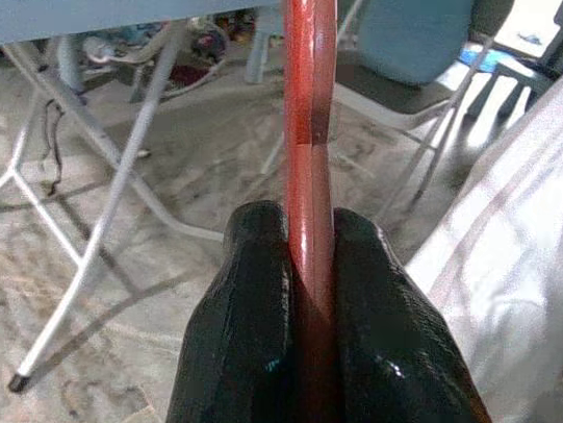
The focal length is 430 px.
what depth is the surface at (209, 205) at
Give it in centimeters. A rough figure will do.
121
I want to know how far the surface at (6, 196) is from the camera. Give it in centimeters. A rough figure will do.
110
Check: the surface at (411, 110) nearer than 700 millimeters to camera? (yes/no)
no
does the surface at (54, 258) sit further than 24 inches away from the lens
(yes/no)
yes
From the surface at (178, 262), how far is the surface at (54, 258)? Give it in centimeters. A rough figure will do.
29
